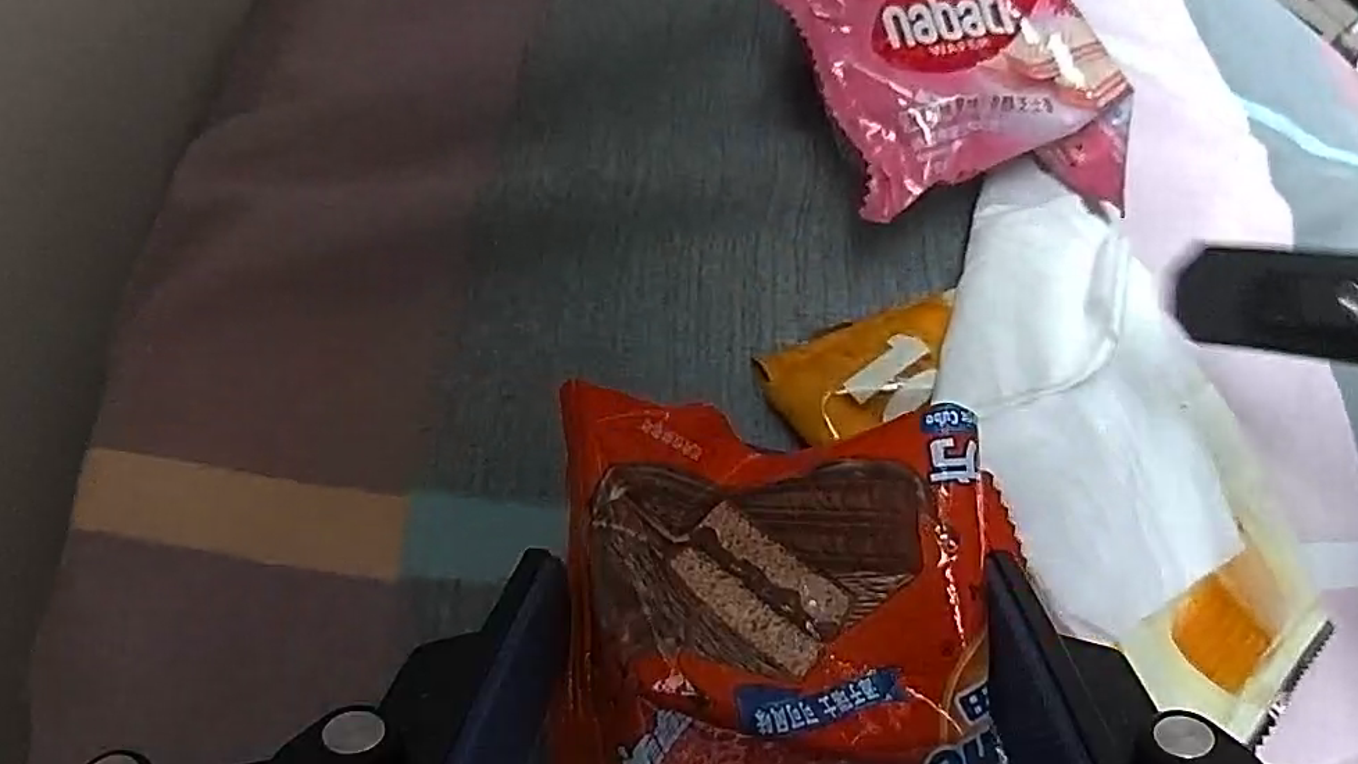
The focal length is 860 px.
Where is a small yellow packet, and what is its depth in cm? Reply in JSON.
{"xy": [854, 366], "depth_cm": 16.8}
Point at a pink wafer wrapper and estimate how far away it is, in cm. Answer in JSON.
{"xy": [954, 68], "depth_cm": 19.2}
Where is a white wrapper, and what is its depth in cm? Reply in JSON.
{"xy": [1090, 413], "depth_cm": 17.1}
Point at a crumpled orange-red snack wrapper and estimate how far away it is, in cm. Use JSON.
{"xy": [774, 635], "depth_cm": 10.1}
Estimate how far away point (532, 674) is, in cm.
9.2
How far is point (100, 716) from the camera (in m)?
0.098
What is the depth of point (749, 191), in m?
0.195
